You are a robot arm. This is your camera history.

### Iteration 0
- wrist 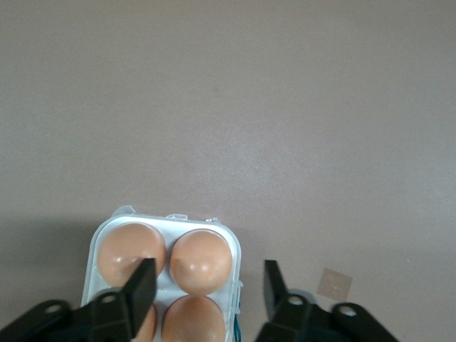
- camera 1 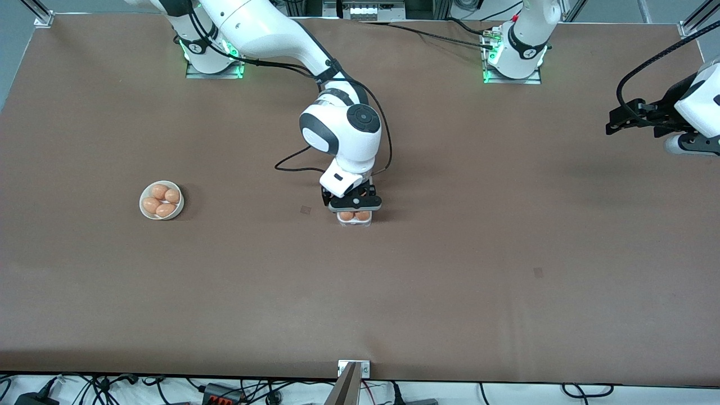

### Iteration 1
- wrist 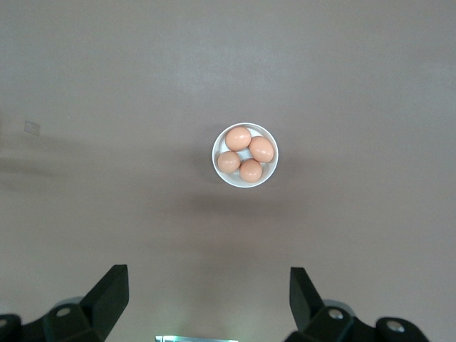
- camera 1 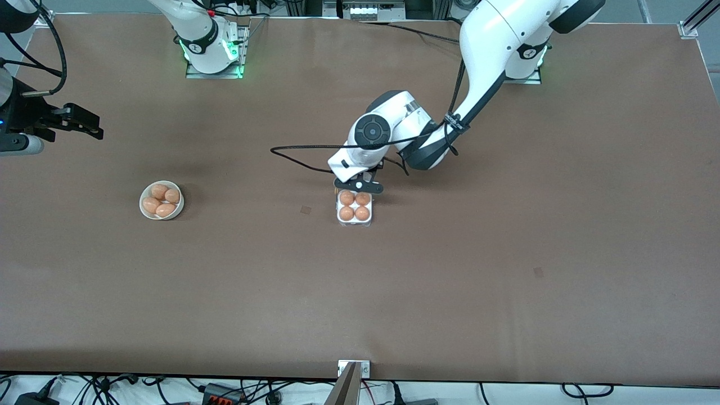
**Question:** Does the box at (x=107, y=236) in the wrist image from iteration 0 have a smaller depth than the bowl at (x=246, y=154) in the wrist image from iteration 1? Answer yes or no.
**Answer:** yes

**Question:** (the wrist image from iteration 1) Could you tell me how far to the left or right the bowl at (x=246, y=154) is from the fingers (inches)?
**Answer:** 1.8 inches to the right

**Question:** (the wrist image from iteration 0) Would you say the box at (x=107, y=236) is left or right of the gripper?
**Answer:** left

